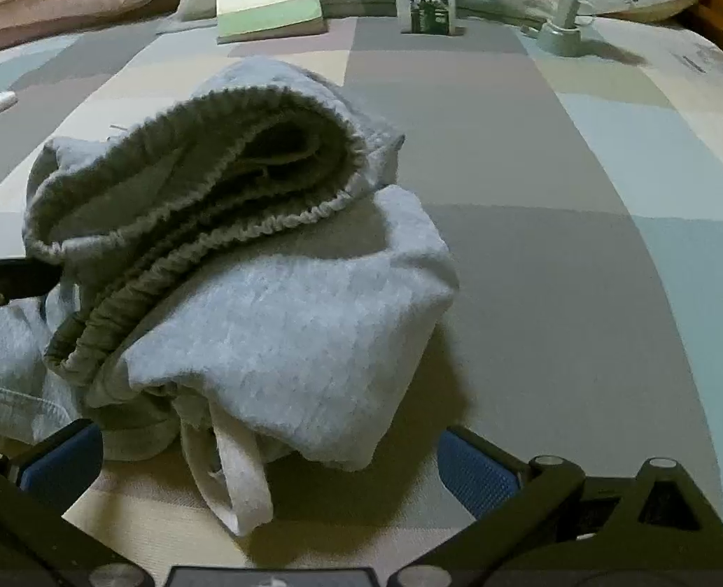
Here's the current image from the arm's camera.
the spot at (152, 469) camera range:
22.3 centimeters
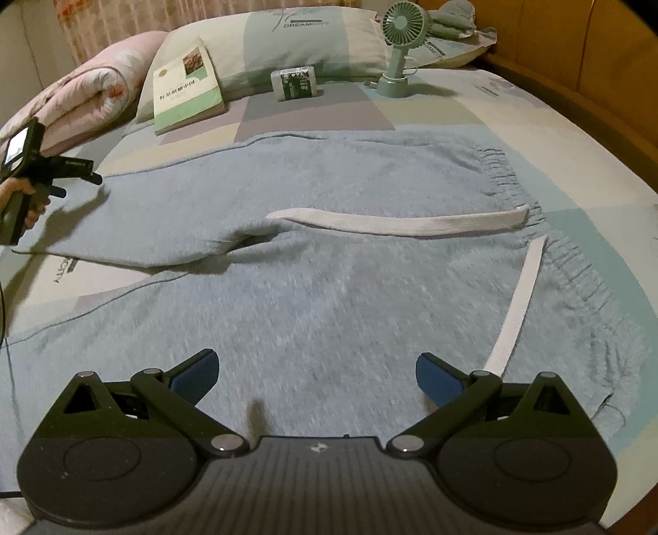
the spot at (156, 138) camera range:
52.4 centimeters
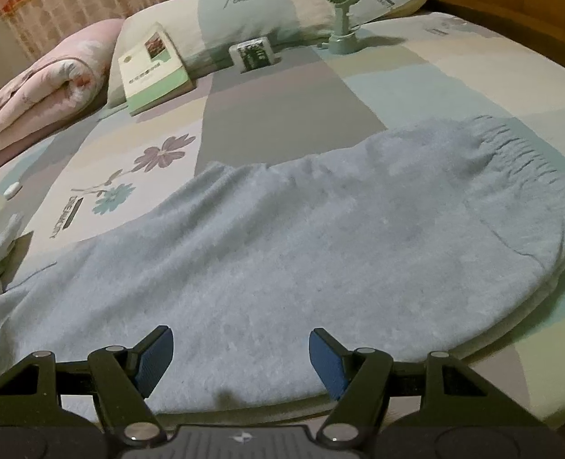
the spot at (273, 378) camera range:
18.5 centimeters
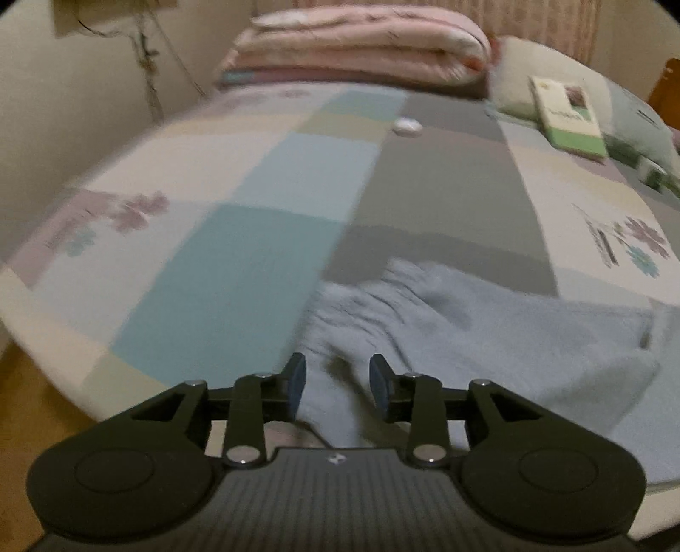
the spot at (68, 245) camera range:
36.1 centimeters
